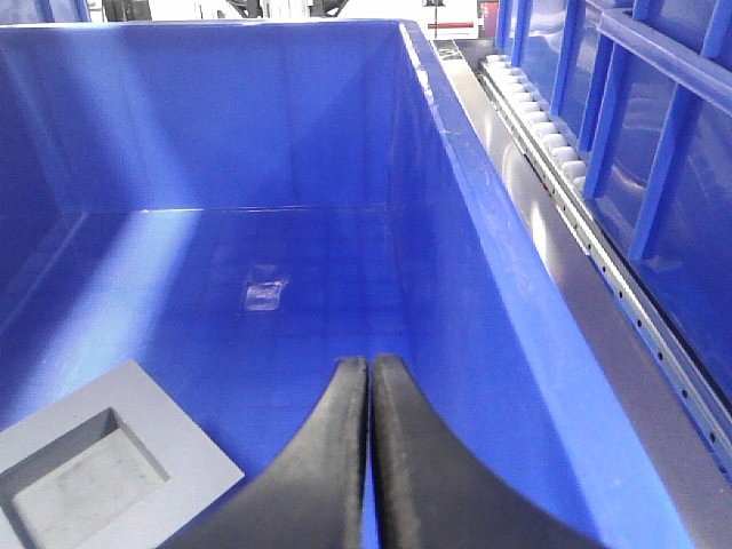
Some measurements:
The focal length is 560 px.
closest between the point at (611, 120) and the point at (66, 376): the point at (66, 376)
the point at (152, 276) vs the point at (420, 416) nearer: the point at (420, 416)
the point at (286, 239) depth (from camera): 51.0 centimeters
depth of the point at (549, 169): 65.2 centimeters
